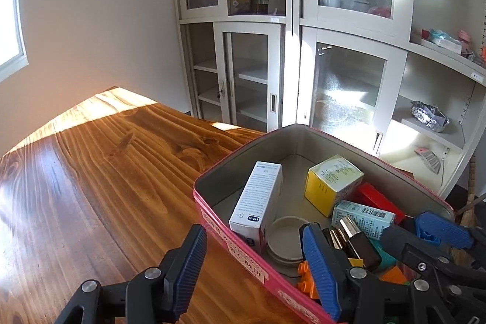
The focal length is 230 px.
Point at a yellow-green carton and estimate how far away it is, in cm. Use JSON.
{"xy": [332, 181], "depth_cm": 23.1}
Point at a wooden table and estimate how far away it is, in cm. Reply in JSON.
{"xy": [83, 190], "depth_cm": 28.9}
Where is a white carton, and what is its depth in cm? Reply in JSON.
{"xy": [256, 197], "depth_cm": 18.4}
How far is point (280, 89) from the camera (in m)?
1.050
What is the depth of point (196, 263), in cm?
9.7
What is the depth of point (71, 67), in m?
0.832
